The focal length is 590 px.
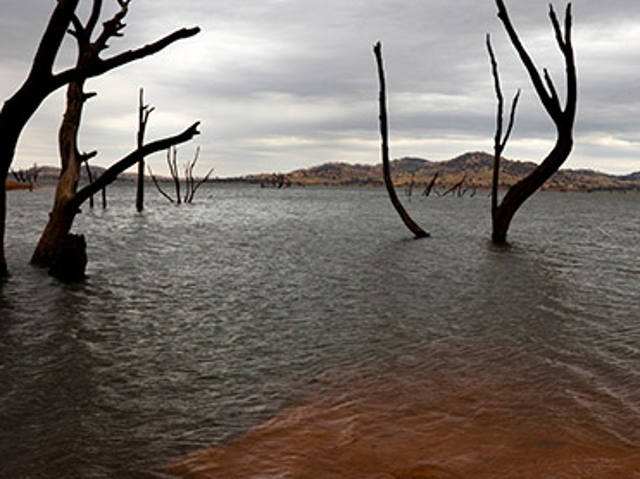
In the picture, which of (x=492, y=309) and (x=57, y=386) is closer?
(x=57, y=386)

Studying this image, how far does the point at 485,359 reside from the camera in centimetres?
927

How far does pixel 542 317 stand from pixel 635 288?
5366mm

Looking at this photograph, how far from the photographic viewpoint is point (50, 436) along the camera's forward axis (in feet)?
21.8

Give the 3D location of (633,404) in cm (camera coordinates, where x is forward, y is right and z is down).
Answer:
(693, 405, 213)

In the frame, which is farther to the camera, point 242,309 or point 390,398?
point 242,309

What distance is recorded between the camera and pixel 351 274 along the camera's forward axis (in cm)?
1907

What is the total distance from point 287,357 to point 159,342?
2424mm

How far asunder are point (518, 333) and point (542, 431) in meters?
4.94

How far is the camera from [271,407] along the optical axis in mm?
7476

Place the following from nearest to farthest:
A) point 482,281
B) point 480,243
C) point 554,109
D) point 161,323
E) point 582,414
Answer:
point 582,414, point 161,323, point 482,281, point 554,109, point 480,243

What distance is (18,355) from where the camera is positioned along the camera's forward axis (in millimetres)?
9843

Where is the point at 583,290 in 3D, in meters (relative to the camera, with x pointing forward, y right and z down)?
(15.42, 7.45, 1.45)

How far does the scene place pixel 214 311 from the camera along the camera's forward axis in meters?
13.4

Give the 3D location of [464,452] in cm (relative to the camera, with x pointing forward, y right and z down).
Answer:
(577, 150, 217)

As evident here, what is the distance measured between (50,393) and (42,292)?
26.2 feet

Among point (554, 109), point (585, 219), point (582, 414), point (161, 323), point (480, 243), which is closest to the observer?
point (582, 414)

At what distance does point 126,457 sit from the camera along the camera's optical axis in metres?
6.10

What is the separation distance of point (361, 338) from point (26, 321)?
6375 mm

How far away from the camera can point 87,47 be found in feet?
61.2

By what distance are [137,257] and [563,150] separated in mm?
17047

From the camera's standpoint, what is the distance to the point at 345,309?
1362 centimetres

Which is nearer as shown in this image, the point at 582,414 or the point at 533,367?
the point at 582,414
